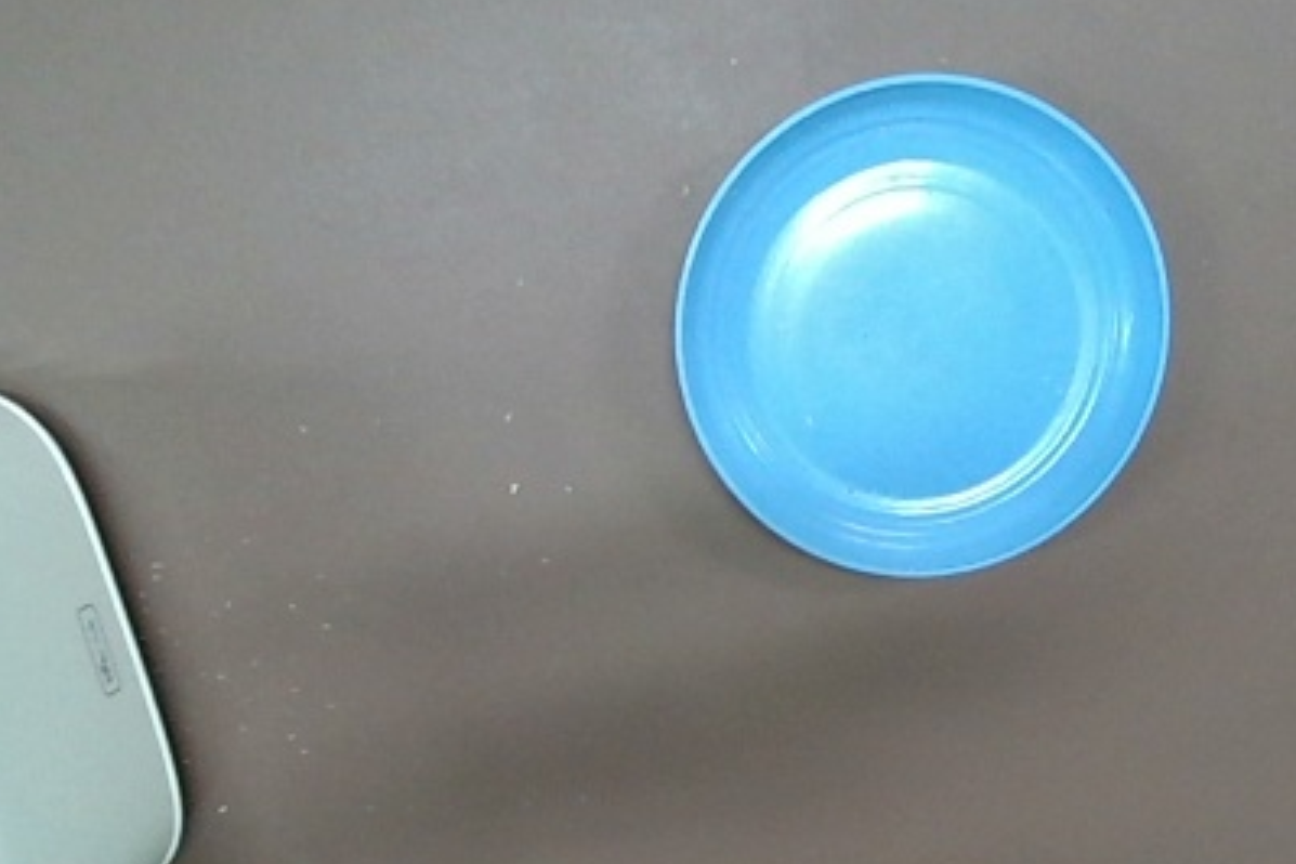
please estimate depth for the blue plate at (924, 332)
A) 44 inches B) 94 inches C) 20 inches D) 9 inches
C
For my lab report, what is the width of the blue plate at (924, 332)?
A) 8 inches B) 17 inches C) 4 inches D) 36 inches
A
